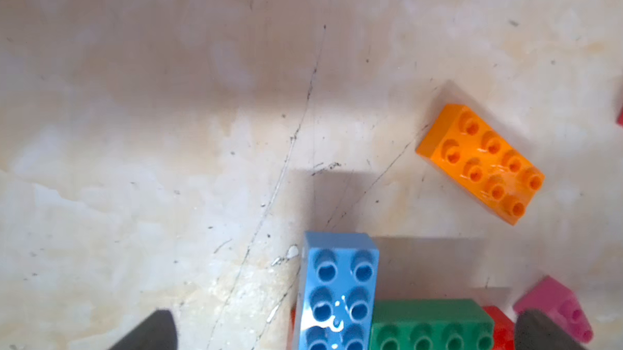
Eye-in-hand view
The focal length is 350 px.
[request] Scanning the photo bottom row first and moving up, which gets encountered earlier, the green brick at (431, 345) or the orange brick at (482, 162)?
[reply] The green brick.
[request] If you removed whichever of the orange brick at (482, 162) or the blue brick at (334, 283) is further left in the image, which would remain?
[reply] The orange brick.
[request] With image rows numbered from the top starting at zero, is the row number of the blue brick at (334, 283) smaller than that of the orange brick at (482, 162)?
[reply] No.
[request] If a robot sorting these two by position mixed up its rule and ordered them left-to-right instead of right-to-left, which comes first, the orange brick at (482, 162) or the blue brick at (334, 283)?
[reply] The blue brick.
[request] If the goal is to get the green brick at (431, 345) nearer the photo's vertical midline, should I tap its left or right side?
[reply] Right.
